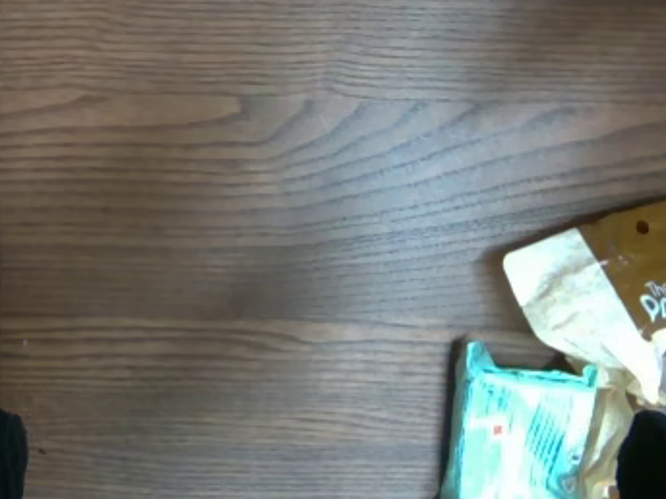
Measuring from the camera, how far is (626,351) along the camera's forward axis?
0.303 meters

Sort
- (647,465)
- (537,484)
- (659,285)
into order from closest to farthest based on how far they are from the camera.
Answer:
(647,465) → (659,285) → (537,484)

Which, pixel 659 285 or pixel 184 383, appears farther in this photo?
pixel 184 383

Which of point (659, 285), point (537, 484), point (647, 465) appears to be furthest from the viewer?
point (537, 484)

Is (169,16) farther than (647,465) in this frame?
Yes

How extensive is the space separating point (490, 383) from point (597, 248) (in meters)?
0.088

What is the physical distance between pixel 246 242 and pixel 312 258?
0.122 ft

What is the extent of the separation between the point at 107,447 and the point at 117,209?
0.434 ft

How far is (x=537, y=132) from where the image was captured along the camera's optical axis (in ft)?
1.151

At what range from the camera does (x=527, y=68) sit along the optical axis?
0.348m

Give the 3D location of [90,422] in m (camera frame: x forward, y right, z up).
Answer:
(0.348, -0.135, -0.096)

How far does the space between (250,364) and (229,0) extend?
200 mm

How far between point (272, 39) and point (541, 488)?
0.921 feet

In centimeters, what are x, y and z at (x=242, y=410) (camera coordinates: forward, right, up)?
(35.3, -5.1, -8.9)

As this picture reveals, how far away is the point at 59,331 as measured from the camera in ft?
1.125

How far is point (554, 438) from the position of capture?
0.335m

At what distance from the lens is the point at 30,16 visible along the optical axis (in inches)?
12.93

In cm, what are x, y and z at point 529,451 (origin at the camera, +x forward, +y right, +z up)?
(33.8, 10.2, -10.6)

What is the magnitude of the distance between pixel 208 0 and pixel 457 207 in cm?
17.8

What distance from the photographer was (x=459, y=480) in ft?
1.117

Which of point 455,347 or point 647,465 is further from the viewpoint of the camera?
point 455,347

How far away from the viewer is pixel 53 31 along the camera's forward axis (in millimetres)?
330

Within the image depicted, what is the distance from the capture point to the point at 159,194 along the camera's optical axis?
34.0 cm
